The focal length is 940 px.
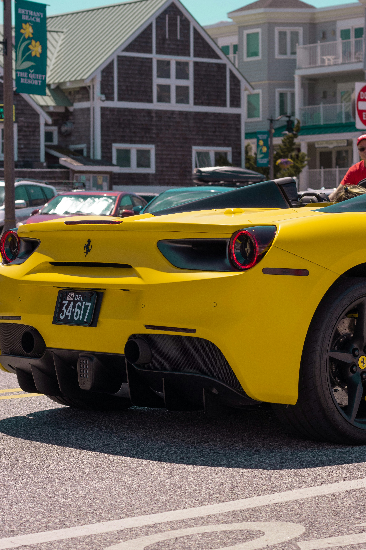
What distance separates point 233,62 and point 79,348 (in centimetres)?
5426

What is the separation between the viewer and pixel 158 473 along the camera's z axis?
4.10 metres

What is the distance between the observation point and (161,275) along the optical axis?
14.4 ft

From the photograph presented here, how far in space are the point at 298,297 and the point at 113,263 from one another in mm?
935

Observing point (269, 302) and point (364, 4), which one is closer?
point (269, 302)

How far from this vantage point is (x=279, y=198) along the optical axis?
17.4ft

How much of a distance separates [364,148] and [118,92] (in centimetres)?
3479

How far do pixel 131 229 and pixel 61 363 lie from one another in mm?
772

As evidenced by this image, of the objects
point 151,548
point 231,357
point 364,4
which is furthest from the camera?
point 364,4

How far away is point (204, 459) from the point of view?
4.34m

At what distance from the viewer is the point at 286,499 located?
12.2 feet

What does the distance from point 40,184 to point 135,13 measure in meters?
23.1

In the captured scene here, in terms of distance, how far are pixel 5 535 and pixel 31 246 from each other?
2.10 m

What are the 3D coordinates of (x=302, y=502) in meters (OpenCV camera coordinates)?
(0.47, 0.89, 3.69)

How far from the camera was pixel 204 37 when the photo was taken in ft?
147

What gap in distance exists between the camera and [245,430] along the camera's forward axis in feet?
16.2

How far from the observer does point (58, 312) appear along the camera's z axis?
4716 mm

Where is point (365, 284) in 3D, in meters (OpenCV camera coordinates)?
(0.88, 0.04, 4.56)

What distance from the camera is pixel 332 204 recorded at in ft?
16.0

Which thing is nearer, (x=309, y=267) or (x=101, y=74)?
(x=309, y=267)

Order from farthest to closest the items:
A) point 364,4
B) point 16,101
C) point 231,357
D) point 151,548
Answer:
point 364,4 > point 16,101 > point 231,357 > point 151,548

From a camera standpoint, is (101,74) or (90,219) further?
(101,74)

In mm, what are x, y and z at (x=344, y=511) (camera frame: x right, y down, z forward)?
(611, 893, 3567)
